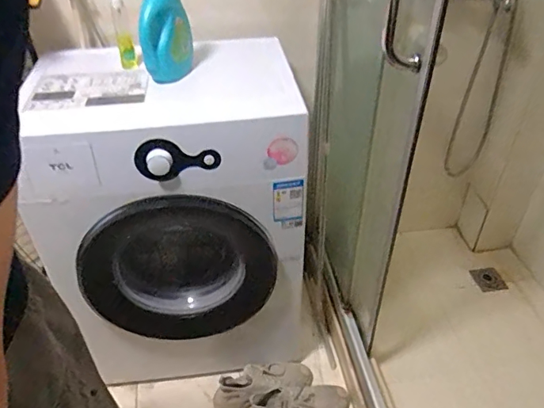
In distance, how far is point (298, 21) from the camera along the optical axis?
4.228 ft

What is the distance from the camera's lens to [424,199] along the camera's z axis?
1927 millimetres

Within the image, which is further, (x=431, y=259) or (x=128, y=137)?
(x=431, y=259)

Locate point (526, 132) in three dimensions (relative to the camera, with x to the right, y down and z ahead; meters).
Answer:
(0.854, -0.240, 1.597)

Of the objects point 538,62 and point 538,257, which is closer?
point 538,62

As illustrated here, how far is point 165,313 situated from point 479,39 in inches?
45.39

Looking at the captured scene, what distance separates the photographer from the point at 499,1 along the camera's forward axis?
1.18 metres

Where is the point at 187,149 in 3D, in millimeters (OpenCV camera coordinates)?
(-166, -107, 923)

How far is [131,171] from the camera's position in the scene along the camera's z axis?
37.01 inches

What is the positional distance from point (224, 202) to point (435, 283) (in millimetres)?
1038

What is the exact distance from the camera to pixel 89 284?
44.57 inches

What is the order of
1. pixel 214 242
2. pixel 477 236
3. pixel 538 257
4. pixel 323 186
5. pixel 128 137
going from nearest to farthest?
1. pixel 128 137
2. pixel 214 242
3. pixel 323 186
4. pixel 538 257
5. pixel 477 236

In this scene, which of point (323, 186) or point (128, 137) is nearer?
point (128, 137)

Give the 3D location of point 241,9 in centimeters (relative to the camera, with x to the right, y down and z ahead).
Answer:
(-8.4, -54.2, 130.7)

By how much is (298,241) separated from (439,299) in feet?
2.70

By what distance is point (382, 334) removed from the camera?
1.64 metres

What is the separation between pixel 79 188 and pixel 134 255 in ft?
0.68

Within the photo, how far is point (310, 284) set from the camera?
1.56 meters

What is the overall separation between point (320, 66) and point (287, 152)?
466 mm

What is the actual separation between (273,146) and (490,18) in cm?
74.7

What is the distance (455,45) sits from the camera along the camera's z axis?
1452 millimetres

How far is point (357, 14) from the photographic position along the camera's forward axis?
1.15 meters

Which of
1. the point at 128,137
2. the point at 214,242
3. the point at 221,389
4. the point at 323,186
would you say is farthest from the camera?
the point at 323,186
